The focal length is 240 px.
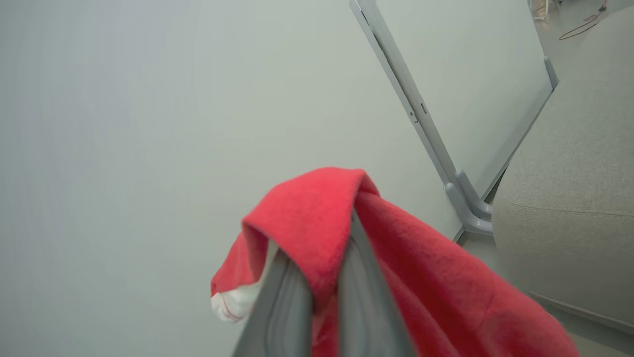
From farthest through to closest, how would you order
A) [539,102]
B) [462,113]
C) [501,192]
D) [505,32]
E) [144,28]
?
[539,102] > [505,32] > [462,113] > [501,192] > [144,28]

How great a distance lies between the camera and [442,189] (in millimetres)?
753

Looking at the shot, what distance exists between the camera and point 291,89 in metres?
0.527

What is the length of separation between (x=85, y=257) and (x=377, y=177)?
1.978 ft

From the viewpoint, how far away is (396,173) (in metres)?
0.669

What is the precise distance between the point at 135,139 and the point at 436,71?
81.1 centimetres

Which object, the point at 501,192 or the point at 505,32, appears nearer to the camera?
the point at 501,192

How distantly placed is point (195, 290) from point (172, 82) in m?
0.378

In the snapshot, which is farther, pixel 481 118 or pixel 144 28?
pixel 481 118

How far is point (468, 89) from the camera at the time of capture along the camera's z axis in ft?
2.712

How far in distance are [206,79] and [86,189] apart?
0.868ft

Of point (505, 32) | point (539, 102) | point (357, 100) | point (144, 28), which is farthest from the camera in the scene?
point (539, 102)

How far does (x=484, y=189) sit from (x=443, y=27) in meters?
0.576

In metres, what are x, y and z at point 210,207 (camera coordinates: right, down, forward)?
(-0.199, 0.070, 0.446)

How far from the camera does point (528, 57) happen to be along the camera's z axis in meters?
1.047

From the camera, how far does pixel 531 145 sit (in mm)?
528

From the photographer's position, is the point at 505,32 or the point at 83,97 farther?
the point at 505,32

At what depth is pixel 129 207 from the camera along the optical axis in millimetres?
385

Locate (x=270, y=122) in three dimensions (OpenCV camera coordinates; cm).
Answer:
(-9.8, -9.8, 50.3)

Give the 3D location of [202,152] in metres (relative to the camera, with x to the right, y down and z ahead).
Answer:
(-0.210, -0.031, 0.439)

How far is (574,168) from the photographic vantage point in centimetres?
39.5

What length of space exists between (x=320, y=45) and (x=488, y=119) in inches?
27.90

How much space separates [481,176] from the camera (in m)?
0.849
